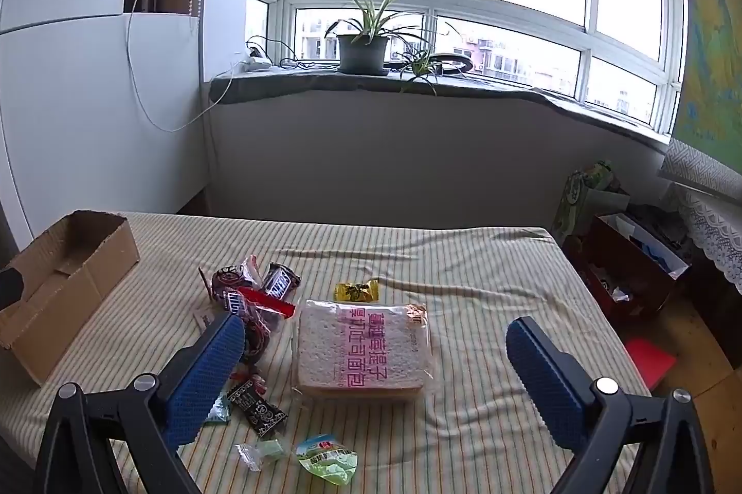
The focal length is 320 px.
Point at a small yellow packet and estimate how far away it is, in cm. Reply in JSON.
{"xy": [366, 292], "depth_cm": 34.0}
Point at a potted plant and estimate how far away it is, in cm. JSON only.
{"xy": [364, 49], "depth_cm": 75.7}
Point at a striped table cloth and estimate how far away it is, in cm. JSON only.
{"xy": [455, 471], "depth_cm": 17.7}
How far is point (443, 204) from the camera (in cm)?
88.4
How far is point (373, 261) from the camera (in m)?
0.40
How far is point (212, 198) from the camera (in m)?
0.92
